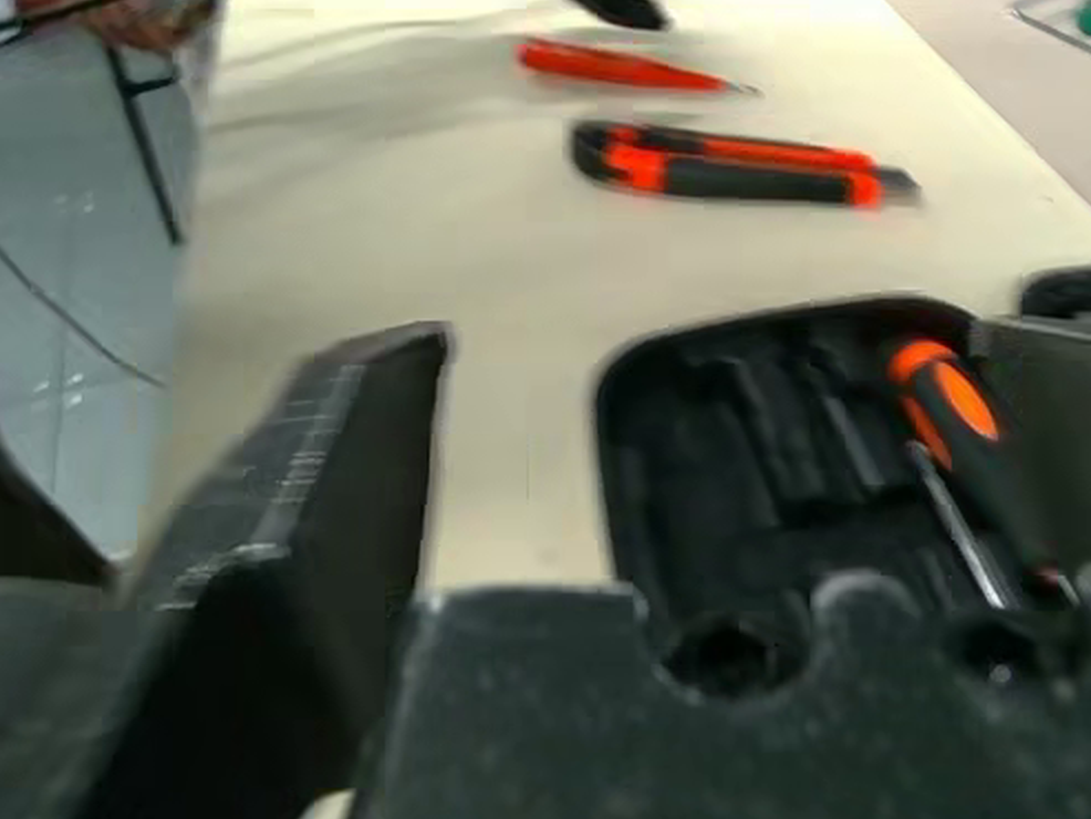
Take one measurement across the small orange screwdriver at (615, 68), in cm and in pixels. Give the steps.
Physical span: about 12.5 cm
Endpoints: (518, 52), (756, 92)
Span in the image = sqrt((756 - 518)^2 + (92 - 52)^2) = 241 px
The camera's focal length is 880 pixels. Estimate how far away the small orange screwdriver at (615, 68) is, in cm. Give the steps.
Depth = focal length * physical span / span in the image = 880 * 12.5 / 241 = 45.6 cm
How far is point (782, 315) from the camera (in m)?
0.29
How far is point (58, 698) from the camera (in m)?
0.05
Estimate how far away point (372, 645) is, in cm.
7.2
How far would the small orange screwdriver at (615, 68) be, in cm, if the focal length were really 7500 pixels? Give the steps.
Depth = focal length * physical span / span in the image = 7500 * 12.5 / 241 = 389.0 cm
